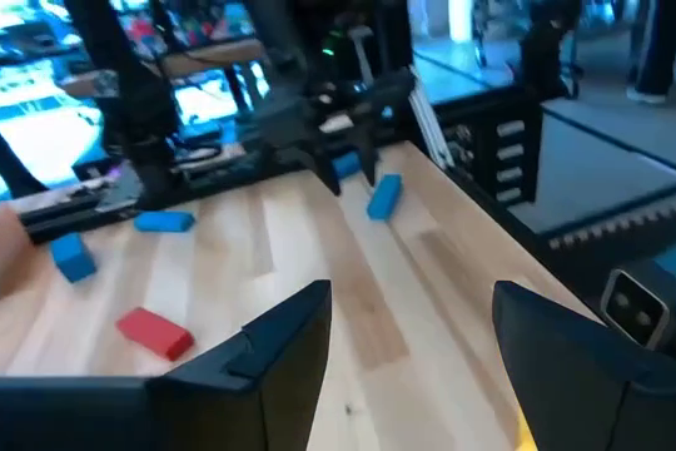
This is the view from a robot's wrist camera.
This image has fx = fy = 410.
Q: To check whether a tray fits between them, you run a ruler from the blue block at pixel [383, 201] toward the red block at pixel [144, 326]. Which way in the picture does it point, left or right?
A. right
B. left
A: B
Q: Seen from the camera, does reaching the blue block at pixel [383, 201] from its right put the hand between the red block at pixel [144, 326] and the blue block at pixel [383, 201]?
A. yes
B. no
A: B
Q: Scanning this photo from top to bottom, which of the red block at pixel [144, 326] or the blue block at pixel [383, 201] do you reach last?
A. the blue block
B. the red block
A: B
